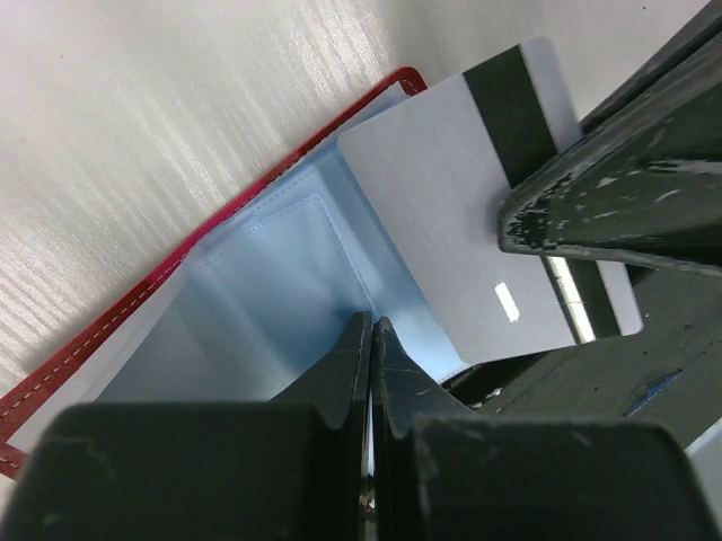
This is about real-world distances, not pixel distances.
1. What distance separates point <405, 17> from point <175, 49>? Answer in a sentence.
From point <405, 17> to point <175, 49> it is 66 mm.
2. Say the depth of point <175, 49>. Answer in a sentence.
Point <175, 49> appears at a camera distance of 114 mm.
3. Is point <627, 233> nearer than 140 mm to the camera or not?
Yes.
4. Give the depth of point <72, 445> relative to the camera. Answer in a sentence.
In camera coordinates, point <72, 445> has a depth of 32 mm.
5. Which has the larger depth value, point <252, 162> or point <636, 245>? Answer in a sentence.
Comparing point <636, 245> and point <252, 162>, the more distant object is point <252, 162>.
